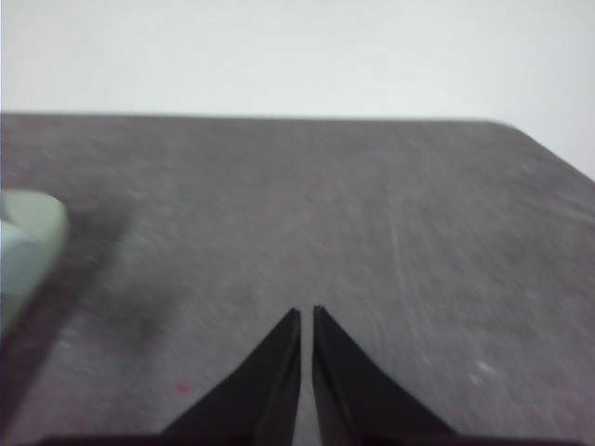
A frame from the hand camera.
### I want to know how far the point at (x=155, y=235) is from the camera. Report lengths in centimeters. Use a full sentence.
The camera is separated from the point at (x=155, y=235) by 39.0 cm.

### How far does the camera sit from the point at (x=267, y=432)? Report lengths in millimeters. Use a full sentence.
In this image, the depth of the point at (x=267, y=432) is roughly 73 mm.

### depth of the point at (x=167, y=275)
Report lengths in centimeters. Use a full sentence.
The z-distance from the camera to the point at (x=167, y=275) is 34.3 cm.

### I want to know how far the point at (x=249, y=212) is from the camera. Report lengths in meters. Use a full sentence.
From the lens, the point at (x=249, y=212) is about 0.435 m away.

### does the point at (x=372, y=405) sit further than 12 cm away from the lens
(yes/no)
No.

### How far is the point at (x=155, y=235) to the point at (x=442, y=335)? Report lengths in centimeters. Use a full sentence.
The distance from the point at (x=155, y=235) to the point at (x=442, y=335) is 26.2 cm.

